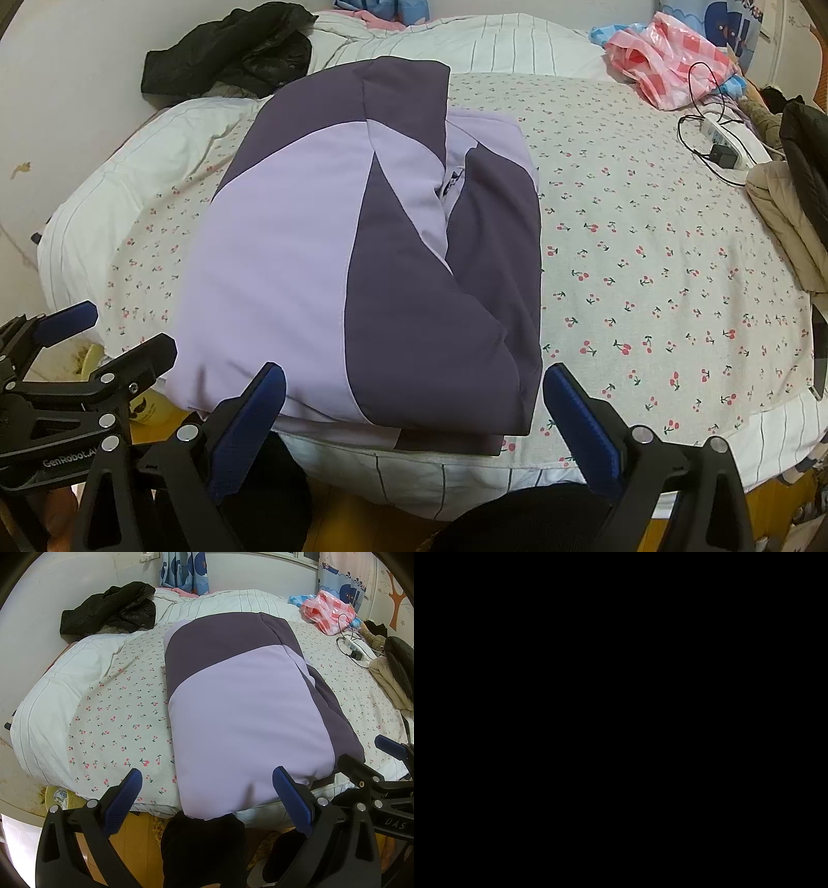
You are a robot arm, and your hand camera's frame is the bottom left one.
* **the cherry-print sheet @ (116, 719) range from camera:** 320 millimeters
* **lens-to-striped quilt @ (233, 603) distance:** 690 millimeters
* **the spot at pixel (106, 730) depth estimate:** 301 millimeters
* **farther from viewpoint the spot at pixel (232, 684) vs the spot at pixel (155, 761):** The spot at pixel (155, 761)
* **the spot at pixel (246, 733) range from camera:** 157 millimeters
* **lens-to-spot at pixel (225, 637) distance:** 209 millimeters
